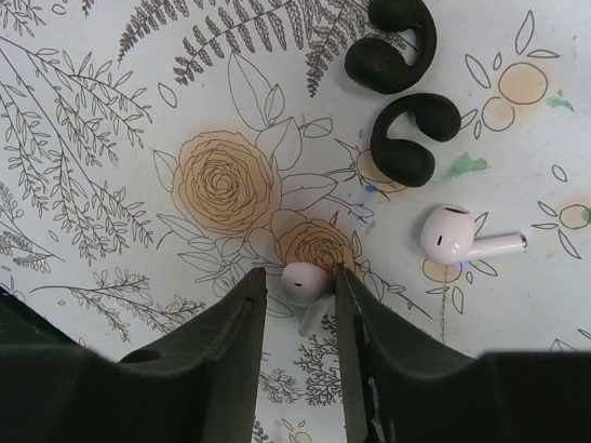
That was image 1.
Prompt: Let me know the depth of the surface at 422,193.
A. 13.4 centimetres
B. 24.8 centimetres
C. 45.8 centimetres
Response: A

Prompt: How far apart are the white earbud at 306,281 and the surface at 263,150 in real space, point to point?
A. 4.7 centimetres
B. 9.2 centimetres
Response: A

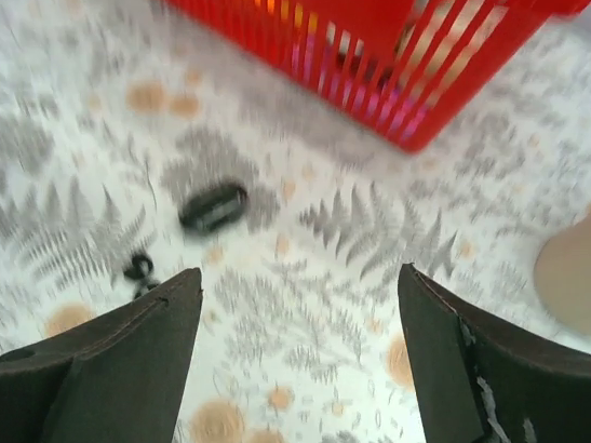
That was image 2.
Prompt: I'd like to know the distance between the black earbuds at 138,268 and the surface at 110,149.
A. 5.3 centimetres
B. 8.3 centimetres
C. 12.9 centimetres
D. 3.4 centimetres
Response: C

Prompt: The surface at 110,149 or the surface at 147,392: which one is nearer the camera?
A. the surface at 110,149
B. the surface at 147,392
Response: B

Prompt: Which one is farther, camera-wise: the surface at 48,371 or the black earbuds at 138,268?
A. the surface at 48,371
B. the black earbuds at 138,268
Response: B

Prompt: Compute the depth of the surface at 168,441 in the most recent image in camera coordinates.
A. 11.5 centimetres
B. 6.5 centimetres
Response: A

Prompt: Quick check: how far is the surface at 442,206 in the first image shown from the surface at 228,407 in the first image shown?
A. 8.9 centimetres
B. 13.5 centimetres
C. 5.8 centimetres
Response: A

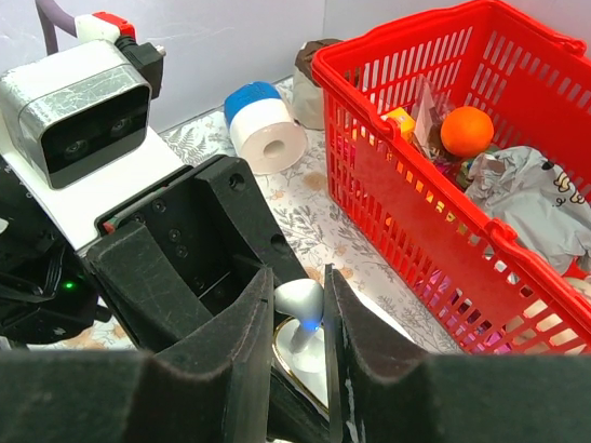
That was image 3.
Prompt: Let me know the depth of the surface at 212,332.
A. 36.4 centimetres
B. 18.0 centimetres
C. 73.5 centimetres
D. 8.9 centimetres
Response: D

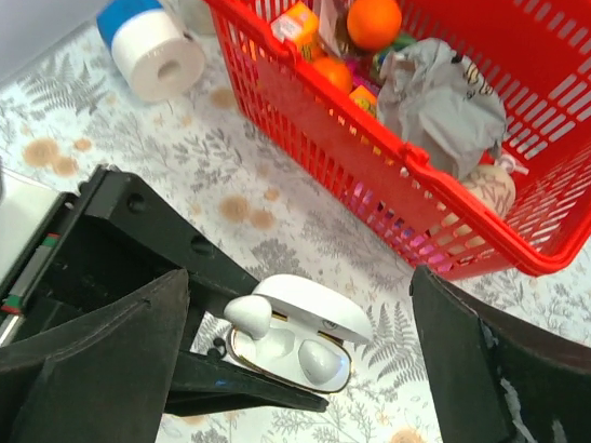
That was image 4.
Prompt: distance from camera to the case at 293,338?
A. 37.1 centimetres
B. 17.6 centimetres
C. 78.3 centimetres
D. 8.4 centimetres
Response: B

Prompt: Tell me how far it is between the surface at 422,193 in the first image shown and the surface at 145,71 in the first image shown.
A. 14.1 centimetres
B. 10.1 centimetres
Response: B

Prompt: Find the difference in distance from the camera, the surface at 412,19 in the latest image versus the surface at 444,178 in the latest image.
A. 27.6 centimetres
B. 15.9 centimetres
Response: A

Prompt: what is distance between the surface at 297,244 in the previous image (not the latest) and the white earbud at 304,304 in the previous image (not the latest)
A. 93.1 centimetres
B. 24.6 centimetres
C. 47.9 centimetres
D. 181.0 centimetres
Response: C

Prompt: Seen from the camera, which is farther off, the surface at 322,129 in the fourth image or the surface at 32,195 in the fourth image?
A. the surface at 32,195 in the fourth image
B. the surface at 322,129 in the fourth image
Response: B

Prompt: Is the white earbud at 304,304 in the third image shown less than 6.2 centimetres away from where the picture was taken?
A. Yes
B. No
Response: B

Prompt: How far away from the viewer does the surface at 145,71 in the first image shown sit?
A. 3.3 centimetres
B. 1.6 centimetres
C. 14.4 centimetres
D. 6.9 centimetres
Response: C

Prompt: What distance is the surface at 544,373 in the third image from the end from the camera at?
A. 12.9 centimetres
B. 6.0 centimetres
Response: B

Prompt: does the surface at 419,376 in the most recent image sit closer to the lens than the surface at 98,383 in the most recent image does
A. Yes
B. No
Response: B

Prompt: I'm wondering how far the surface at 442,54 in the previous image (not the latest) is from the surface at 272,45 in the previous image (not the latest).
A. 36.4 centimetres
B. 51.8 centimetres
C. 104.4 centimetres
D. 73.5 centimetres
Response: A

